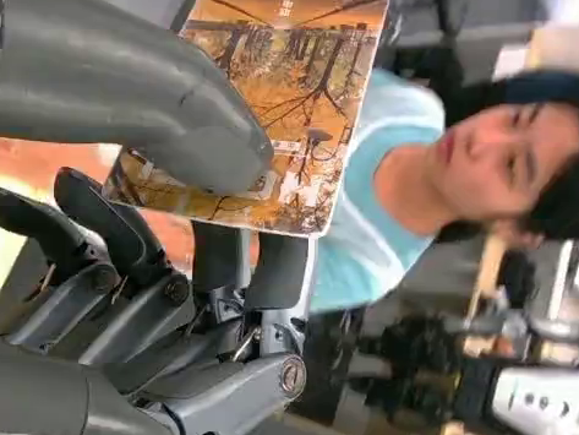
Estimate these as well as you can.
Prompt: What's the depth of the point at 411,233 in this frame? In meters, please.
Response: 0.793 m.

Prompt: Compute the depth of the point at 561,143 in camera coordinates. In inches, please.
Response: 24.3 in.

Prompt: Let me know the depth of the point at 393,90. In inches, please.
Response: 35.1 in.

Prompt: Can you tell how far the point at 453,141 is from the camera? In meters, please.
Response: 0.687 m.

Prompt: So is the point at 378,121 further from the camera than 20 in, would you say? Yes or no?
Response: Yes.

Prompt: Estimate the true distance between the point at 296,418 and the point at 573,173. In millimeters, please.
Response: 2289 mm.

